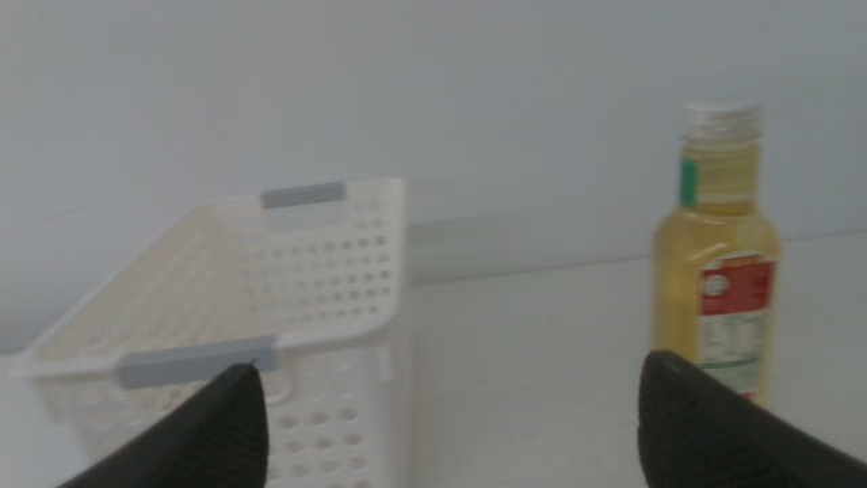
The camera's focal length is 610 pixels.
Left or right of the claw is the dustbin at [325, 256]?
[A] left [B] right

A

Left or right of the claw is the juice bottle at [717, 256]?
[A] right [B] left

A

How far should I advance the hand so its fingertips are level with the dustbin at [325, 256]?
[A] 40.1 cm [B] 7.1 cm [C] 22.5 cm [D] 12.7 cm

A

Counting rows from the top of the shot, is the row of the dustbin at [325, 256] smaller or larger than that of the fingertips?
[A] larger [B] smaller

B

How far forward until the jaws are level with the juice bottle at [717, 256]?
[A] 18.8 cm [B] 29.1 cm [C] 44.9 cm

A

